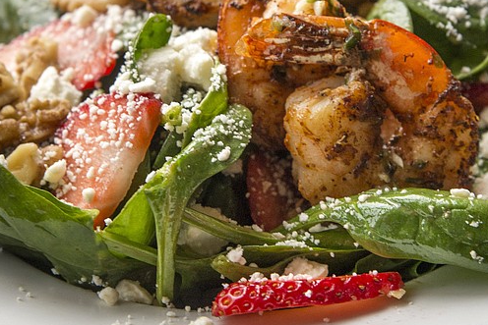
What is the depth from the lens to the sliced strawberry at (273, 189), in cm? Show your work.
Opposite edges: (254, 147), (278, 227)
True span parallel to the image plane ≈ 2.3 cm
Span in the image = √((278 - 254)² + (227 - 147)²) = 84 px
Focal length ≈ 1750 px
Depth = focal length × true span / span in the image = 1750 × 2.3 / 84 = 47.9 cm
